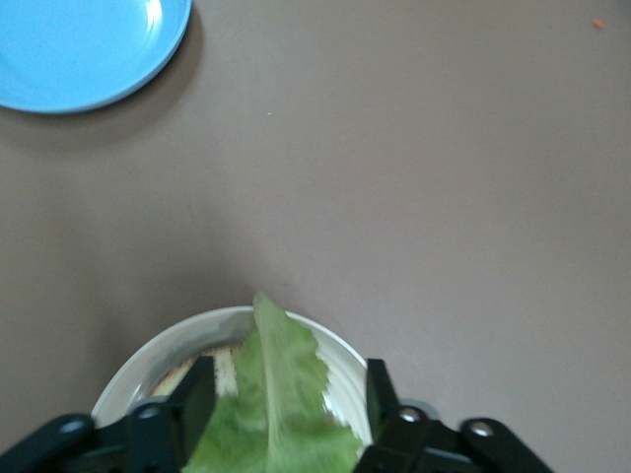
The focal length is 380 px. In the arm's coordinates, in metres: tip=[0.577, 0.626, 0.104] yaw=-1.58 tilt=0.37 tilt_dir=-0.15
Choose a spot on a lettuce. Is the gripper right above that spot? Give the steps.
Lettuce: at (281, 395)
Spot straight below the gripper: (293, 367)
Error right in the picture ≈ -0.006 m
Error up in the picture ≈ -0.014 m
Picture right, in the arm's axes = (cos(yaw), sin(yaw)) = (cos(-1.58), sin(-1.58)) = (-0.009, -1.000)
Picture up, in the arm's axes = (-sin(yaw), cos(yaw)) = (1.000, -0.009)
Move = error right × picture right + error up × picture up = -0.006 × (-0.009, -1.000) + (-0.014) × (1.000, -0.009) = (-0.014, 0.006) m
Target = tip + move = (0.577, 0.626) + (-0.014, 0.006) = (0.563, 0.632) m
Distance to move = √((-0.014)² + 0.006²) = 0.015 m
Lined up (within 0.02 m)? 0.015 < 0.02, so yes
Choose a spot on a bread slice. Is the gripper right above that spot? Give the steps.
Bread slice: at (225, 371)
Spot straight below the gripper: (293, 367)
Error right in the picture ≈ -0.044 m
Error up in the picture ≈ -0.004 m
Picture right, in the arm's axes = (cos(yaw), sin(yaw)) = (cos(-1.58), sin(-1.58)) = (-0.009, -1.000)
Picture up, in the arm's axes = (-sin(yaw), cos(yaw)) = (1.000, -0.009)
Move = error right × picture right + error up × picture up = -0.044 × (-0.009, -1.000) + (-0.004) × (1.000, -0.009) = (-0.004, 0.044) m
Target = tip + move = (0.577, 0.626) + (-0.004, 0.044) = (0.573, 0.670) m
Distance to move = √((-0.004)² + 0.044²) = 0.044 m
Lined up (within 0.02 m)? 0.044 ≥ 0.02, so no
